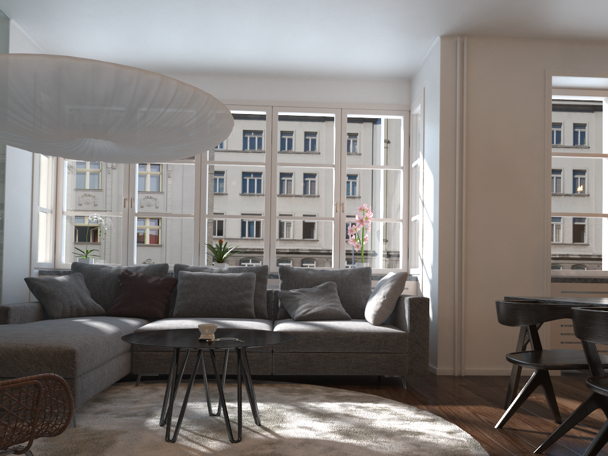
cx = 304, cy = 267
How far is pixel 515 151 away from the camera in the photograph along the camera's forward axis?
4352 millimetres

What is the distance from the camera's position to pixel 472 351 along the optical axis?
430 cm

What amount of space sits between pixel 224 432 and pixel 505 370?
8.81 feet

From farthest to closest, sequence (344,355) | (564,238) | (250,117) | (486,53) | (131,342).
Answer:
(250,117) → (564,238) → (486,53) → (344,355) → (131,342)

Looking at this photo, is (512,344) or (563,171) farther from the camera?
(563,171)

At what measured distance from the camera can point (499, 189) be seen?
14.2 ft

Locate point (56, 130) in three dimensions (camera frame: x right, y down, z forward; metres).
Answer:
(-1.17, -0.65, 2.49)

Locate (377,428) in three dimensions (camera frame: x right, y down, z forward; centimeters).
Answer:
(37, 82, 266)

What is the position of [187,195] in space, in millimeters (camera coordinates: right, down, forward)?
(-13423, -8334, 60406)

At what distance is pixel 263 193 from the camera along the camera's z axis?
60289mm

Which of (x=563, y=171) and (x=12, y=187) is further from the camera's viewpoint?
(x=563, y=171)

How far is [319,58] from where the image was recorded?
4811mm

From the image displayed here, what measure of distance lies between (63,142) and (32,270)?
7.45ft

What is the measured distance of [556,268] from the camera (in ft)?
155

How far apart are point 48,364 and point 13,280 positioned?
2.06 meters

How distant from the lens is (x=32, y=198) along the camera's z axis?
4578 mm

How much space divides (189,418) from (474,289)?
8.50ft

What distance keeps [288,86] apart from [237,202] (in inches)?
2217

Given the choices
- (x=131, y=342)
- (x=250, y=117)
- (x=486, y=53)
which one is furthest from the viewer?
(x=250, y=117)

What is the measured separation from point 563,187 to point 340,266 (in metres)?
48.8

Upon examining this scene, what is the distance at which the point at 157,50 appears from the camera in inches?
185

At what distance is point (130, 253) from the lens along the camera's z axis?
5.10 metres
